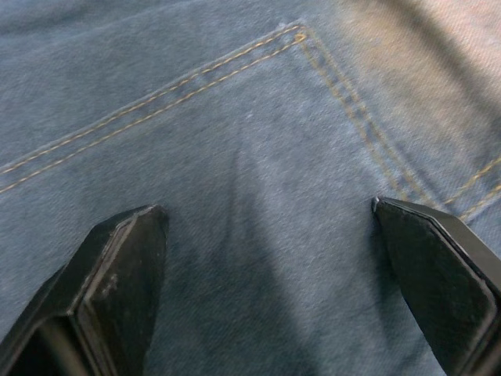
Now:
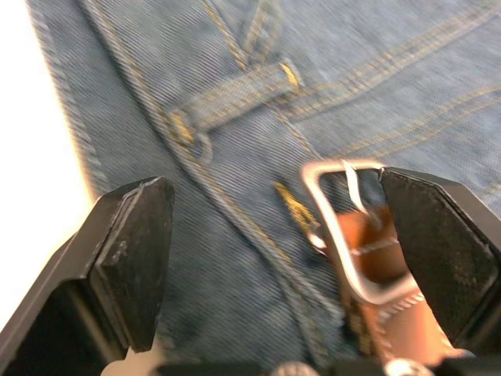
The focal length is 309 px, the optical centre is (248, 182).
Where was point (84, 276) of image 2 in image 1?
on the gripper
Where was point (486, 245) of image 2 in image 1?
on the gripper
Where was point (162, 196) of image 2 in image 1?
on the gripper
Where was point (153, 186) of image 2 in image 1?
on the gripper
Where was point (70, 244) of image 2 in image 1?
on the gripper
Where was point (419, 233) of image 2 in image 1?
on the gripper
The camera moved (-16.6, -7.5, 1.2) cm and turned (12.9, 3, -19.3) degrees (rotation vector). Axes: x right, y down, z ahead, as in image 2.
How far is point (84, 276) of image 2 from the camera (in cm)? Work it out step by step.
Match in image 1: it moves with the camera, so can't triangulate
Depth by eye ~ 5.4 cm
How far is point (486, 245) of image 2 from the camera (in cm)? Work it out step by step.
Match in image 1: it moves with the camera, so can't triangulate
Depth by eye ~ 5.9 cm
